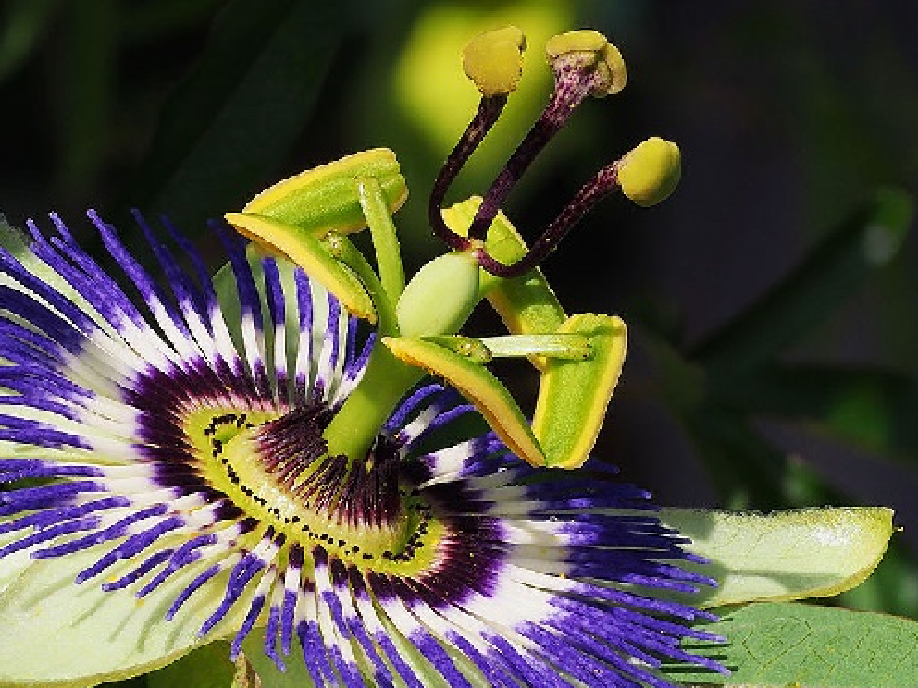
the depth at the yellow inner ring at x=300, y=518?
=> It's about 20.0 centimetres away.
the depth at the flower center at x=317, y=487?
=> It's about 20.1 centimetres away.
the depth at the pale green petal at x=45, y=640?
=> It's about 17.4 centimetres away.
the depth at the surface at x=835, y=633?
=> It's about 19.9 centimetres away.
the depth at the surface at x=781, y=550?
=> It's about 20.0 centimetres away.
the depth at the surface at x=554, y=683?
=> It's about 18.6 centimetres away.
